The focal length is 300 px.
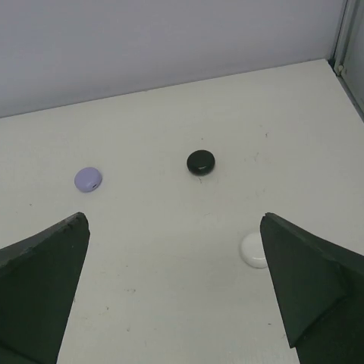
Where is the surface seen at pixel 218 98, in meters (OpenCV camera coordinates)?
(0.076, -0.177, 0.623)

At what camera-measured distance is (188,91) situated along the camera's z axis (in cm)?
65.5

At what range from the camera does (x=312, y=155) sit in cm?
49.0

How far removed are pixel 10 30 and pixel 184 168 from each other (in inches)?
18.19

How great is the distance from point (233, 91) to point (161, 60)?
6.90 inches

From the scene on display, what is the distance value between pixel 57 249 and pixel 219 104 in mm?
549

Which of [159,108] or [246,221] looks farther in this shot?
[159,108]

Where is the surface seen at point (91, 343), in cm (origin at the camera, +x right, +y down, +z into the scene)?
(-11.8, 21.1, 37.8)

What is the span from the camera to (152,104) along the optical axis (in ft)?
2.14

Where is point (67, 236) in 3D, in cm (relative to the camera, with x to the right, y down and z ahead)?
(-4.7, 2.2, 11.9)

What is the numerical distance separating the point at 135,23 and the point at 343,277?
24.93 inches

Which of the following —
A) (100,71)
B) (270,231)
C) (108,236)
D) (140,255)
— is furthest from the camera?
(100,71)

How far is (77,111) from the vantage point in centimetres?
69.2

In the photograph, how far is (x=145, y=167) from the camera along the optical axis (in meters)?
0.55

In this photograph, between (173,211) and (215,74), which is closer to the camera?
(173,211)

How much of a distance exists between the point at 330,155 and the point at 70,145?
499 mm

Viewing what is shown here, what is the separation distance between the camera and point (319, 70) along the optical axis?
2.017 feet

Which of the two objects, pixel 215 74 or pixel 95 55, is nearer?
pixel 95 55

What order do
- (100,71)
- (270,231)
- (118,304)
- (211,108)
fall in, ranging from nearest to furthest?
(270,231)
(118,304)
(211,108)
(100,71)

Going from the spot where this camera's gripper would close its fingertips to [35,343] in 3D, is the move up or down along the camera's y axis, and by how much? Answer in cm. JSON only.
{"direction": "down", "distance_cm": 3.3}

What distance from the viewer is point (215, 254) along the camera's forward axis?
1.375ft

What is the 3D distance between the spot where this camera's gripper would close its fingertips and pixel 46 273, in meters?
0.07

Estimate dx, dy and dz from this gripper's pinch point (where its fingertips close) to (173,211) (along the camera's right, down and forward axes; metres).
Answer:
(-0.011, 0.028, 0.327)

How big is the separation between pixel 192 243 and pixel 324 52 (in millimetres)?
524

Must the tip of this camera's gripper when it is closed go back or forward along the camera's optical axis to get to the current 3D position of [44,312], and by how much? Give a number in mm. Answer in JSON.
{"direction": "back", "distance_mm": 50}

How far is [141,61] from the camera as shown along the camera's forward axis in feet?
2.15

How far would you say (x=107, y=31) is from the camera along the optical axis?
603mm
